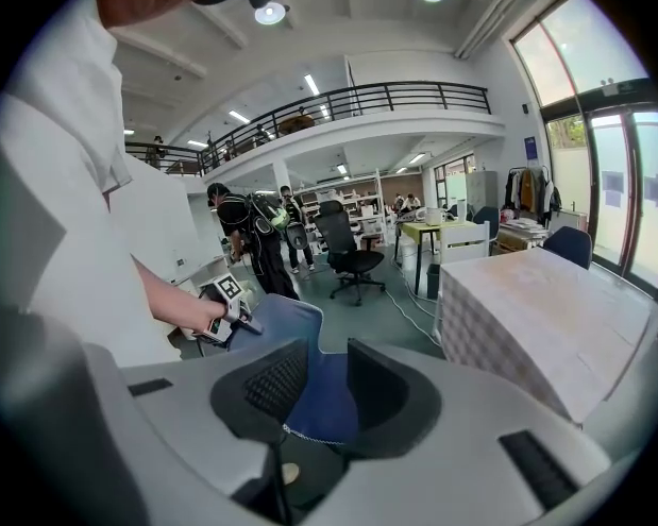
Prompt: Checking: how far is the spot at (385,271) from my camera right now (feet)? Leave out the unit.
Response: 7.7

Prompt: Give me the range from the camera to the spot at (383,173). [feet] Leave out the unit.
Response: 16.8

Prompt: Say whether the spot at (412,316) is located less than 2 feet from the camera that shot this. Write 1 for yes and 0 for no.
Response: 0

Prompt: What distance is the spot at (304,123) from the camera at (feet)? Leave out the unit.
Response: 10.6

Prompt: how far away is the spot at (335,240) from the camera in this shot
[feet] Leave out the unit.
Response: 6.2

